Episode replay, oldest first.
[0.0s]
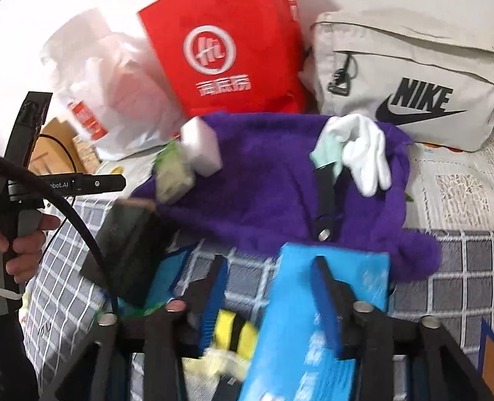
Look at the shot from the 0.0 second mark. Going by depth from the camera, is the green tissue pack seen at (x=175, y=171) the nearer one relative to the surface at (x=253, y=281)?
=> No.
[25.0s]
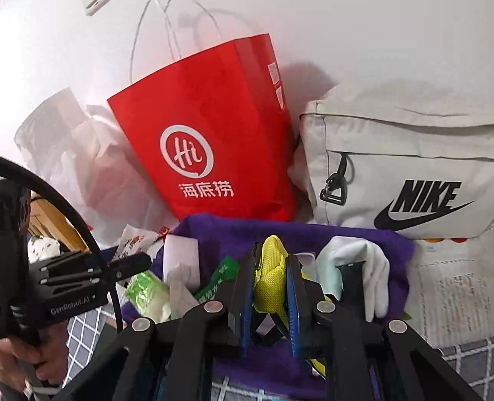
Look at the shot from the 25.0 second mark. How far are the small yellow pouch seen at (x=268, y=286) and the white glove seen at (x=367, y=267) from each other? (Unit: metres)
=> Around 0.155 metres.
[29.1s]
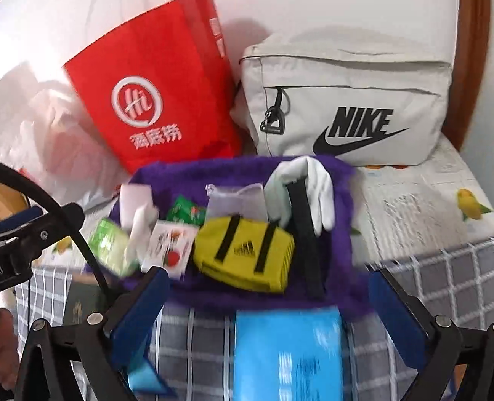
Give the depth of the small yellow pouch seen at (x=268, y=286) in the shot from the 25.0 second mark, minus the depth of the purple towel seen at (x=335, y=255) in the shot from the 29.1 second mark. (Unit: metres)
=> -0.119 metres.
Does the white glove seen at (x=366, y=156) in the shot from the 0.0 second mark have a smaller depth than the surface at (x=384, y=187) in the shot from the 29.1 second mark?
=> Yes.
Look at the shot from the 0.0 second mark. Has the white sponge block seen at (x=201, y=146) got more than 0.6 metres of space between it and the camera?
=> No.
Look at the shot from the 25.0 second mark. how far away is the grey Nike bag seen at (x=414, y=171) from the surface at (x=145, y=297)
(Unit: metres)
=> Around 0.363 metres.
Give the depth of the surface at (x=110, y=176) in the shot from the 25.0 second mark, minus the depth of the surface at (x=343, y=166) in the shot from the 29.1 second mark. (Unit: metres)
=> 0.072 metres.
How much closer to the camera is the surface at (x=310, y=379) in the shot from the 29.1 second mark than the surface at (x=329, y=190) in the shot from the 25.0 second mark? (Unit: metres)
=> 0.147 metres.
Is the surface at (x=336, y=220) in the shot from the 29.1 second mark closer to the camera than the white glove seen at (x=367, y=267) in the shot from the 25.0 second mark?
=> No.
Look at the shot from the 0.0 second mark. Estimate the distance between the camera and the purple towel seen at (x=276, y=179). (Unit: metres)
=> Around 0.302 metres.
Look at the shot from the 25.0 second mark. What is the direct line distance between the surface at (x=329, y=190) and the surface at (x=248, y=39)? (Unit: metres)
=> Around 0.208 metres.
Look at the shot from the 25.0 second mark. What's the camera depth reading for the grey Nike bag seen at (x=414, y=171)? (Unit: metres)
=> Around 0.217 metres.
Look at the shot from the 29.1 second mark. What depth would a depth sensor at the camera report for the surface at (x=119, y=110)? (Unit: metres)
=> Around 0.305 metres.
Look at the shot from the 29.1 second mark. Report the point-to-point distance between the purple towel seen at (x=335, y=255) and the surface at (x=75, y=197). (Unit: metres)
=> Around 0.448 metres.
